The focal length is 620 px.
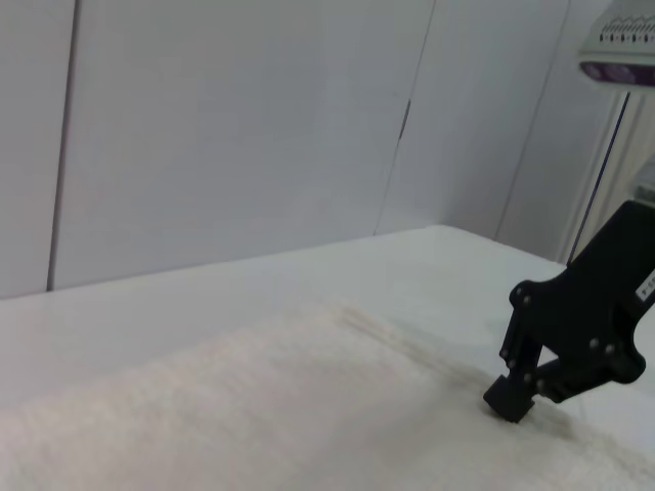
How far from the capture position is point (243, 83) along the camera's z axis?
494 millimetres

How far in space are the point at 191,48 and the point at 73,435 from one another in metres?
0.274

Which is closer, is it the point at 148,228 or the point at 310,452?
the point at 310,452

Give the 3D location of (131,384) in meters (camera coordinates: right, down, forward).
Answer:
(-0.105, 0.076, 0.348)

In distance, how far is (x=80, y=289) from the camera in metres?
0.441

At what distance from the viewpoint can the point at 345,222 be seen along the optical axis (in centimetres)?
68.6

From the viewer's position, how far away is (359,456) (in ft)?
1.063

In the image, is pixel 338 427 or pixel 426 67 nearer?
pixel 338 427

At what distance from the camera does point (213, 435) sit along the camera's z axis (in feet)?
1.039

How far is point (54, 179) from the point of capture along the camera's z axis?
39.9cm

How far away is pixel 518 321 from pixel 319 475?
0.521 ft

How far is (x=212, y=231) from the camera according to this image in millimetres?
532

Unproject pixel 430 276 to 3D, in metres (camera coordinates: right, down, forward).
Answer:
(0.114, 0.030, 0.646)

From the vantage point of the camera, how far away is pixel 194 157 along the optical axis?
1.594ft

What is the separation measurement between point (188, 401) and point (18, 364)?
0.097 m

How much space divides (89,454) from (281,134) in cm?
33.7

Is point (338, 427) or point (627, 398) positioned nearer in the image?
point (338, 427)

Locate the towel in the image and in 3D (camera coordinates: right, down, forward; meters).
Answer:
[257, 410], at (-0.035, 0.090, 0.345)
